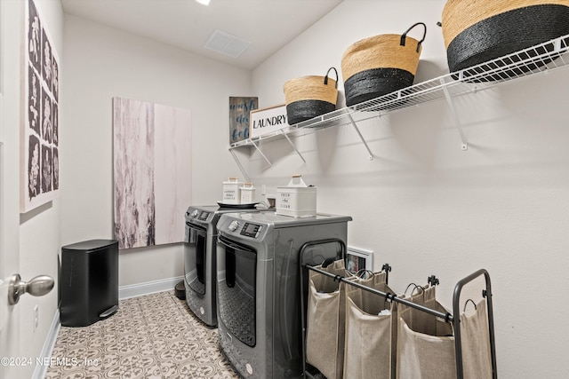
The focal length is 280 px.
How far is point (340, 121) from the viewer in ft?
7.39

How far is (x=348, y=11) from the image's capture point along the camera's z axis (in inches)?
88.1

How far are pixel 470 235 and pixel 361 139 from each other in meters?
0.95

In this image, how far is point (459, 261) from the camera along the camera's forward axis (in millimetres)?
1524

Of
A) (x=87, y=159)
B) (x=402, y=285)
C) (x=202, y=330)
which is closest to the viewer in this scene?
(x=402, y=285)

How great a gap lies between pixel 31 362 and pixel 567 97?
9.66 ft

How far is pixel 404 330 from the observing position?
104cm

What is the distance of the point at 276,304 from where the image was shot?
1533 mm

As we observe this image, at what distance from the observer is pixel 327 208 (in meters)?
2.38

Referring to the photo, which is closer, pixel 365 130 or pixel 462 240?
pixel 462 240

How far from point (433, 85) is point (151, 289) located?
316cm

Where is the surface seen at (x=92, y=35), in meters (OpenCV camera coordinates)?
(-1.86, -1.49, 2.66)

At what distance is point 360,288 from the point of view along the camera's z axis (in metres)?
1.35

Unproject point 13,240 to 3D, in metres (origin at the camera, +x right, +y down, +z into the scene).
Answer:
(-0.67, 0.13, 0.68)

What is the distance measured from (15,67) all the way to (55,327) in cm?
223

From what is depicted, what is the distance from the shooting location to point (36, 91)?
4.87 ft

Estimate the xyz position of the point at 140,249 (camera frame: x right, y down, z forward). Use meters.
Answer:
(-1.53, 0.64, 2.93)

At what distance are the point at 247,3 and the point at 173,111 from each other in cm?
137

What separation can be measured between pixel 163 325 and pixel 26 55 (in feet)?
6.67

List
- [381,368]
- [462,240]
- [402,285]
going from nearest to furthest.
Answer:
[381,368], [462,240], [402,285]

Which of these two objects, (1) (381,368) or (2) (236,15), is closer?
(1) (381,368)

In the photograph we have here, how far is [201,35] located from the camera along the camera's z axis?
2.86m
